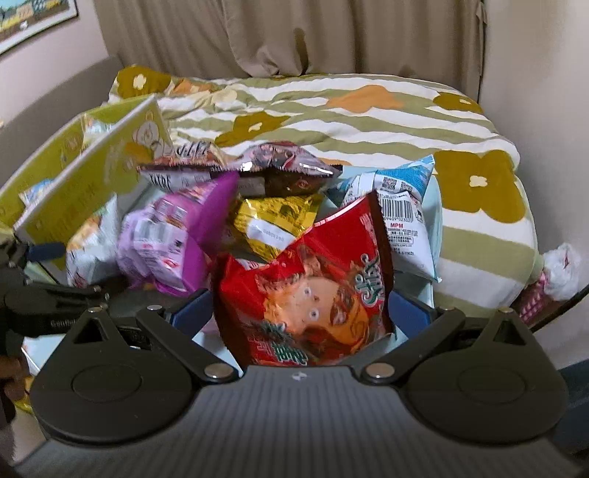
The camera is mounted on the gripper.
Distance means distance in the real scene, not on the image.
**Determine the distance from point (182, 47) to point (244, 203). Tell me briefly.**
About 156.3 cm.

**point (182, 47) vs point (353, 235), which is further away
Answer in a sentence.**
That's point (182, 47).

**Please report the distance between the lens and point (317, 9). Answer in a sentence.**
It's 96.3 cm away.

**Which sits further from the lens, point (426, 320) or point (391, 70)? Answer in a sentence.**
That's point (391, 70).

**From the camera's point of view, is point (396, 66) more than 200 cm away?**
No

